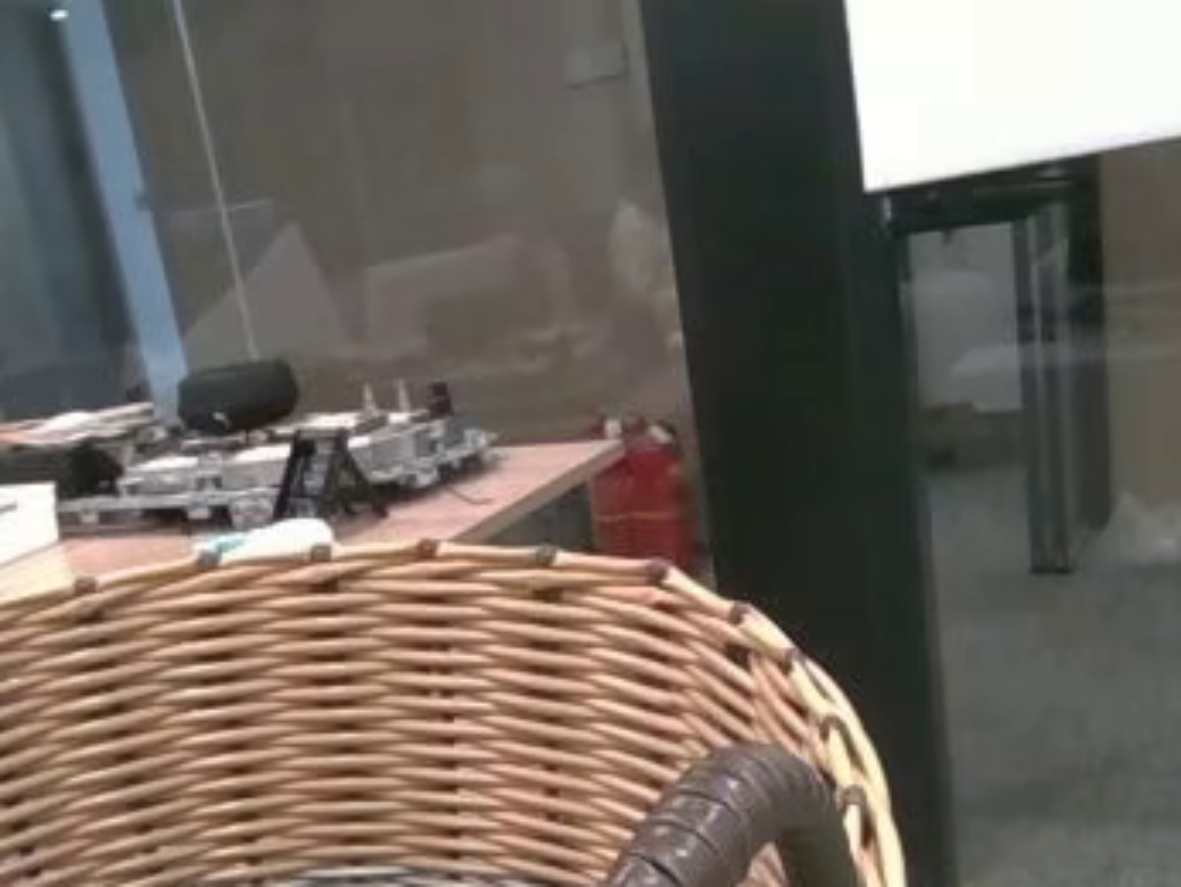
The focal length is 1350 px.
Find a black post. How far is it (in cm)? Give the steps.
Position in the image: (786, 271)
Edge pixels: (689, 347), (902, 319)
Apparent size = sqrt((902 - 689)^2 + (347 - 319)^2) = 215 px
Physical size: about 28.1 cm
Depth = focal length * physical size / apparent size = 1350 * 28.1 / 215 = 176.4 cm
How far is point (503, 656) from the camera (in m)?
0.41
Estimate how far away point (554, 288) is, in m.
2.05
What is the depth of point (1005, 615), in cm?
178.8
